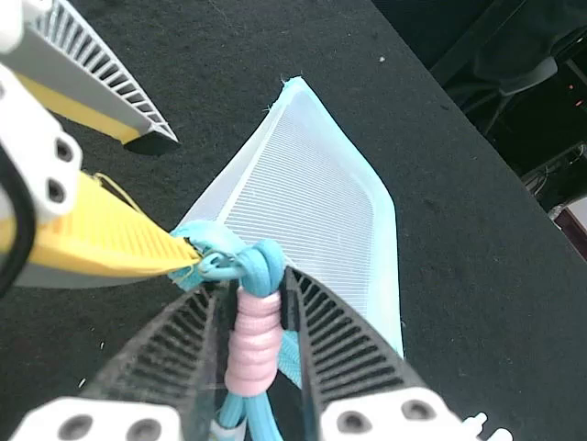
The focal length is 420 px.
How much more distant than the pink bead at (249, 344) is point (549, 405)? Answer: by 18.9 cm
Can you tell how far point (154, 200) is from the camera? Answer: It's roughly 26.9 cm from the lens.
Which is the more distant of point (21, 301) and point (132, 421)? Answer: It's point (21, 301).
